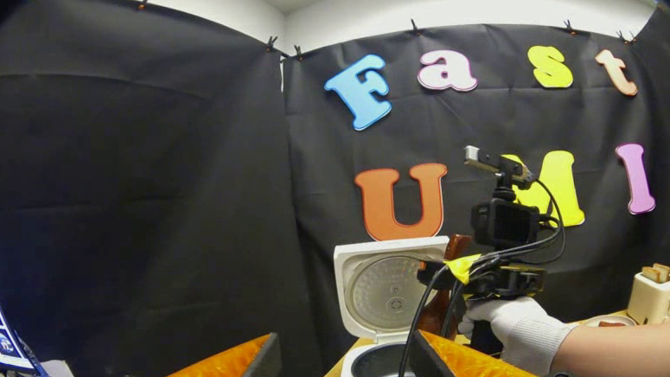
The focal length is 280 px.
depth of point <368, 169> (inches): 37.0
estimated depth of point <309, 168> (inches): 39.6
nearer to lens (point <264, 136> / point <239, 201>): point <239, 201>
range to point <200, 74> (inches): 28.3
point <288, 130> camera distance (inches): 41.2
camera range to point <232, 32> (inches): 32.6
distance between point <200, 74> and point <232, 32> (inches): 11.2
